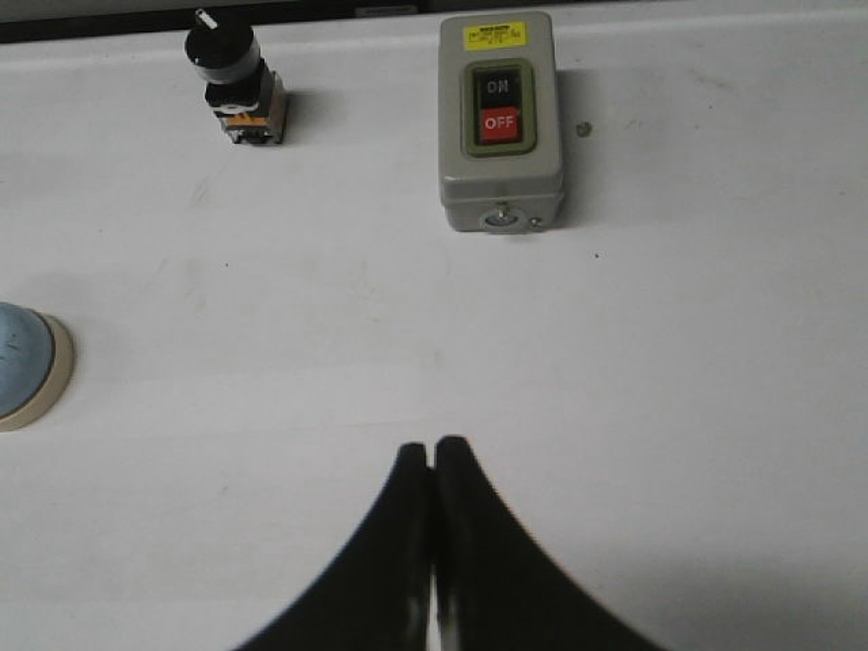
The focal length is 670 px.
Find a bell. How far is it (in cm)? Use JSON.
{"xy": [31, 366], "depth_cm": 32.0}
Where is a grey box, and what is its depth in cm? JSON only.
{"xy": [498, 121], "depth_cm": 31.1}
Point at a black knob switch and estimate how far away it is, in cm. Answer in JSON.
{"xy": [238, 80], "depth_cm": 33.7}
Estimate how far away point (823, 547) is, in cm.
27.7
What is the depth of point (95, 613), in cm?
29.5
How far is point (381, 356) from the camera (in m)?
0.33
